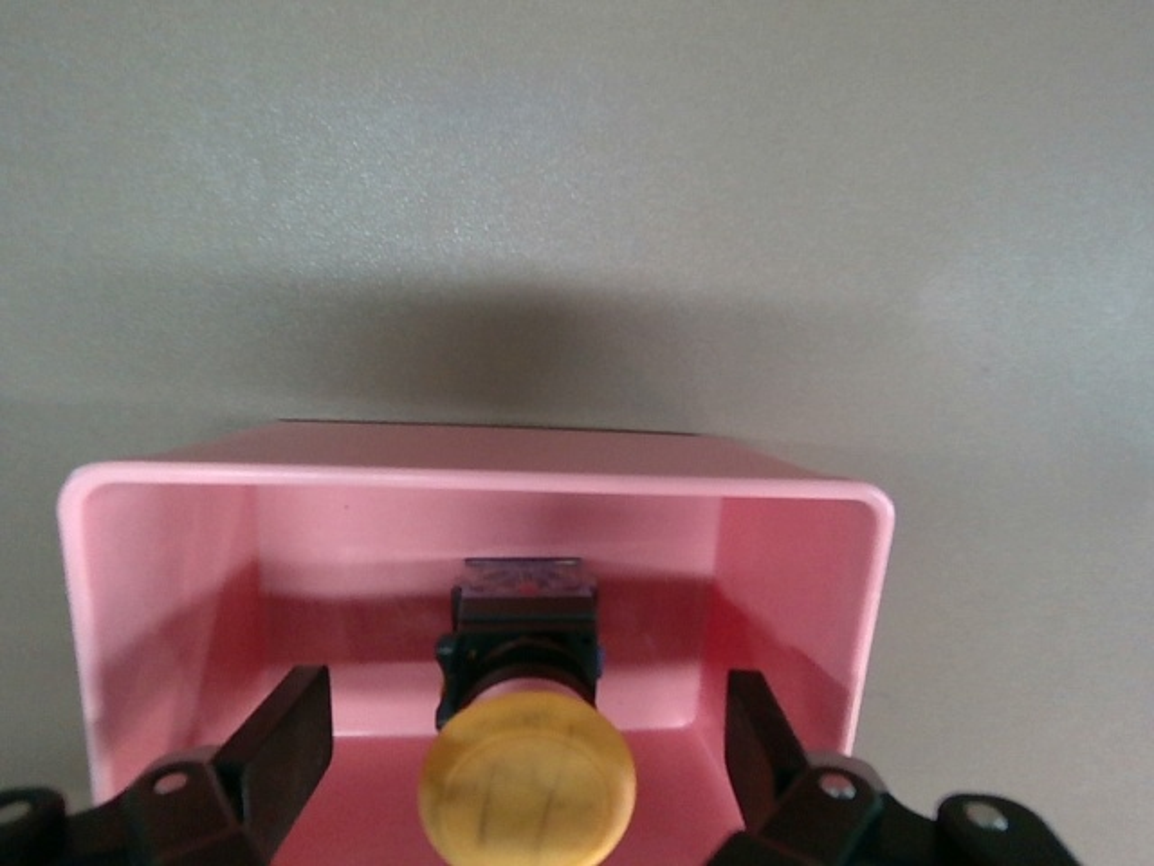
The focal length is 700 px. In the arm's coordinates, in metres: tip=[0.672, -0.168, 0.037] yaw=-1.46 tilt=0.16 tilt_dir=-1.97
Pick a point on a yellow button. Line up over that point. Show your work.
Yellow button: pixel (527, 776)
Going straight down, the gripper lands at: (535, 690)
Gap right in the image ≈ -0.005 m
Gap up in the image ≈ 0.012 m, after correcting for the viewing angle (in raw pixels, the point is below the landing spot)
Image right, in the arm's axes = (cos(yaw), sin(yaw)) = (cos(-1.46), sin(-1.46)) = (0.111, -0.994)
Image up, in the arm's axes = (-sin(yaw), cos(yaw)) = (0.994, 0.111)
Move = gap right × image right + gap up × image up = -0.005 × (0.111, -0.994) + 0.012 × (0.994, 0.111) = (0.011, 0.006) m
Goal = tip + move = (0.672, -0.168) + (0.011, 0.006) = (0.683, -0.162) m
Distance to move = √(0.011² + 0.006²) = 0.013 m
Lined up already (within 0.02 m)? 0.013 < 0.02, so yes
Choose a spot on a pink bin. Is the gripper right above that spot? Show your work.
Pink bin: pixel (249, 554)
Going straight down, the gripper lands at: (535, 690)
Gap right in the image ≈ -0.070 m
Gap up in the image ≈ 0.028 m
Image right, in the arm's axes = (cos(yaw), sin(yaw)) = (cos(-1.46), sin(-1.46)) = (0.111, -0.994)
Image up, in the arm's axes = (-sin(yaw), cos(yaw)) = (0.994, 0.111)
Move = gap right × image right + gap up × image up = -0.070 × (0.111, -0.994) + 0.028 × (0.994, 0.111) = (0.020, 0.073) m
Goal = tip + move = (0.672, -0.168) + (0.020, 0.073) = (0.692, -0.095) m
Distance to move = √(0.020² + 0.073²) = 0.076 m
Lined up (within 0.02 m)? 0.076 ≥ 0.02, so no
